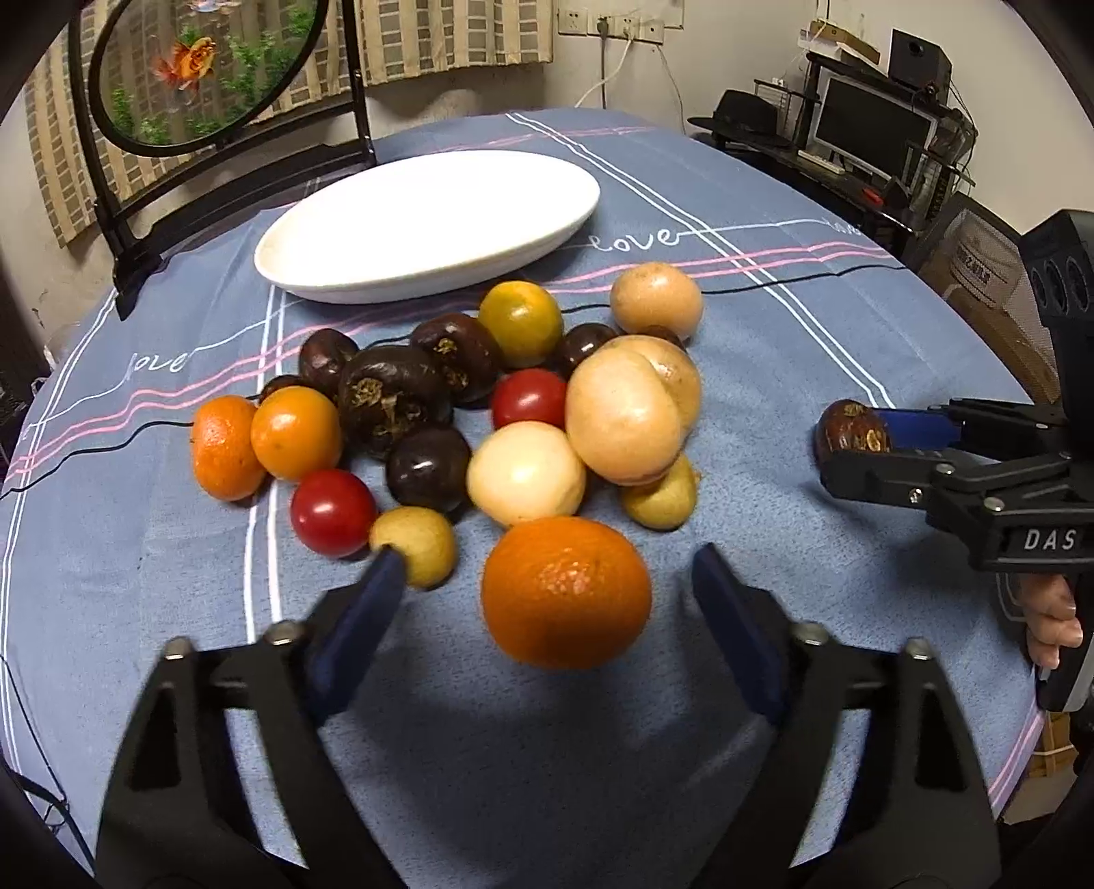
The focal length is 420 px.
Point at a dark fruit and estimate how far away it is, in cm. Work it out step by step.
Location: (427, 464)
Endpoints: (423, 506), (432, 427)
Apparent span = √((432 - 423)² + (506 - 427)²) = 80 px
Real span ≈ 2.6 cm
Distance = focal length · real span / apparent span = 420 · 2.6 / 80 = 13.7 cm
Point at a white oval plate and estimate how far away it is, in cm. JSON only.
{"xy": [431, 223], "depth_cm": 28.5}
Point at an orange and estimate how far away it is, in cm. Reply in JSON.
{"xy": [567, 600], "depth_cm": 9.0}
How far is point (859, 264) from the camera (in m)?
0.259
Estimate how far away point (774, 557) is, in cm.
13.0
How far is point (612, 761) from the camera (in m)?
0.092
